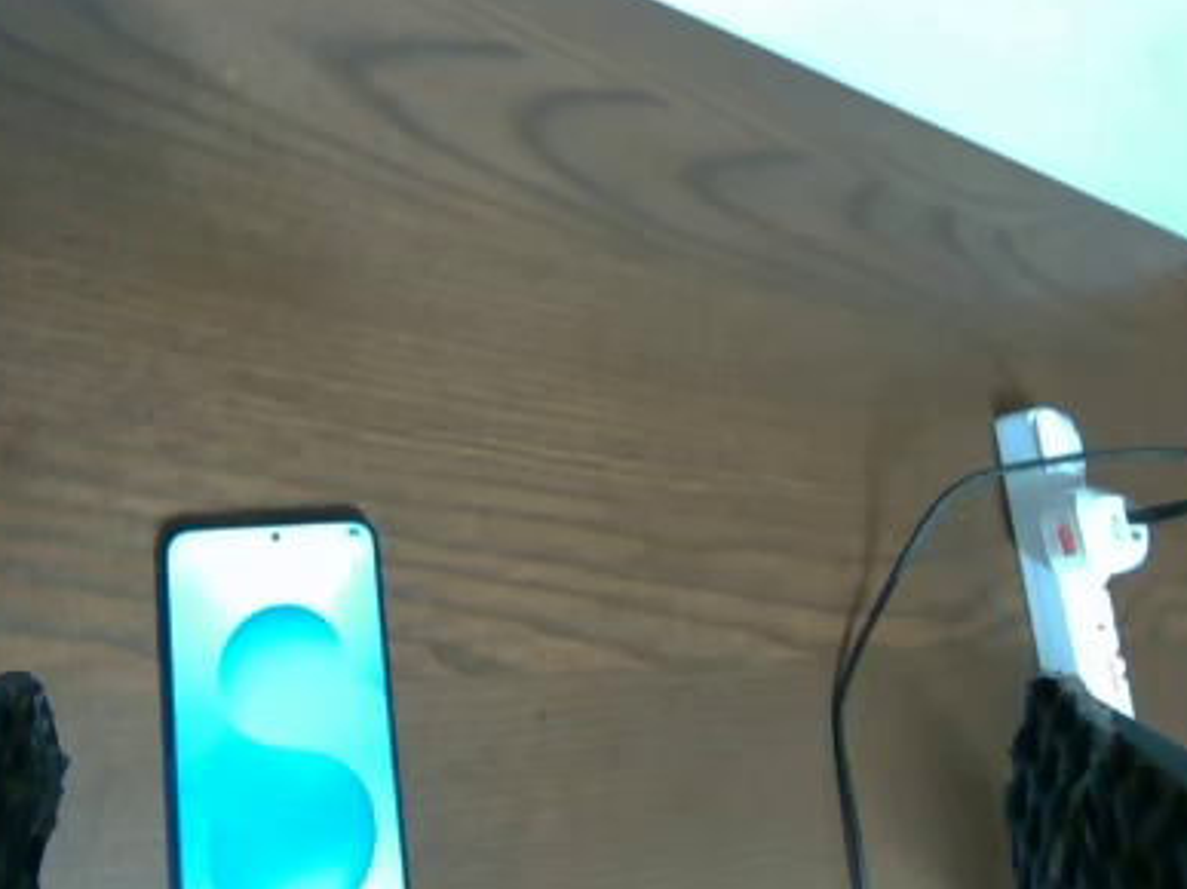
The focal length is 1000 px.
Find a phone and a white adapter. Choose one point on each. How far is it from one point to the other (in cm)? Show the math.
Phone: at (283, 789), depth ~ 31.7 cm
White adapter: at (1081, 544), depth ~ 56.2 cm
Offset across the image ~ 38.7 cm
Depth offset = 56.2 - 31.7 = 24.5 cm
Distance = sqrt(offset across the image**2 + depth offset**2) = sqrt(38.7**2 + 24.5**2) = 45.8 cm
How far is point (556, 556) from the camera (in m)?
0.412
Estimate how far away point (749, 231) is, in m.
0.543
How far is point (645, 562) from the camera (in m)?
0.439
